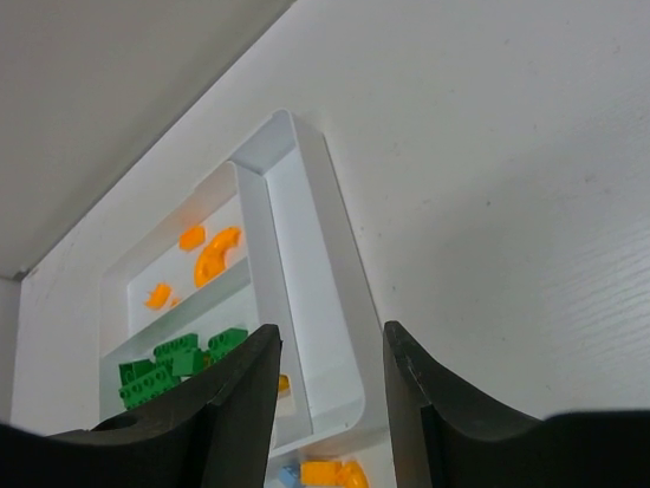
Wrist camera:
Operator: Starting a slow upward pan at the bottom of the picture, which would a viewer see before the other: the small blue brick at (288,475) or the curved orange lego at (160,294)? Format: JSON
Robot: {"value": "the small blue brick"}
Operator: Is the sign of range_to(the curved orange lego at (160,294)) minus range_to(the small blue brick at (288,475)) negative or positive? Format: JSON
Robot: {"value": "positive"}
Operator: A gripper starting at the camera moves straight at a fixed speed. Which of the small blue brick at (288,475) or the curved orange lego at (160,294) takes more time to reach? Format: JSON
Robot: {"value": "the curved orange lego"}
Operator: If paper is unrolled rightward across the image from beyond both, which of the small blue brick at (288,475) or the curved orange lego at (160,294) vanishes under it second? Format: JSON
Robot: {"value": "the small blue brick"}
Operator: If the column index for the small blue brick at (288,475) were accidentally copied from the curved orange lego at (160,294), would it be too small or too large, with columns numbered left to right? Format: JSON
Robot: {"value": "too small"}
